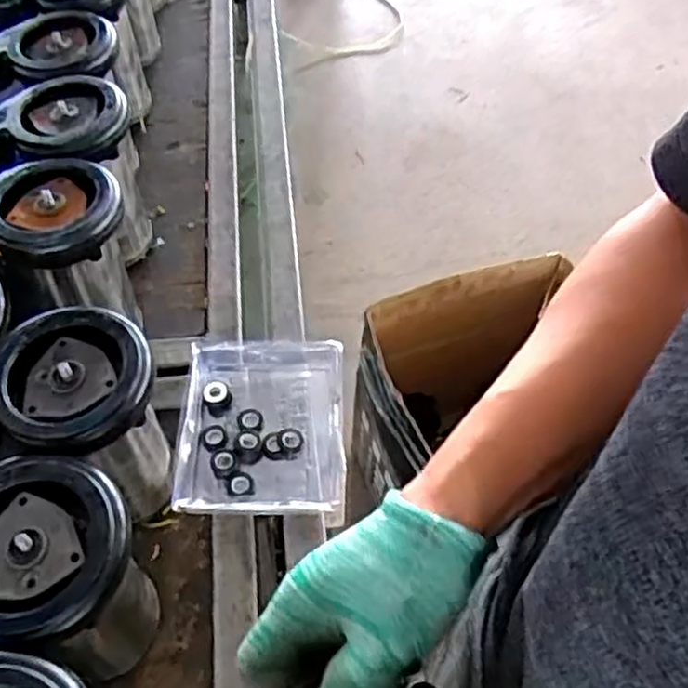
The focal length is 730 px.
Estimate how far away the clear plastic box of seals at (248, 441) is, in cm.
67.8
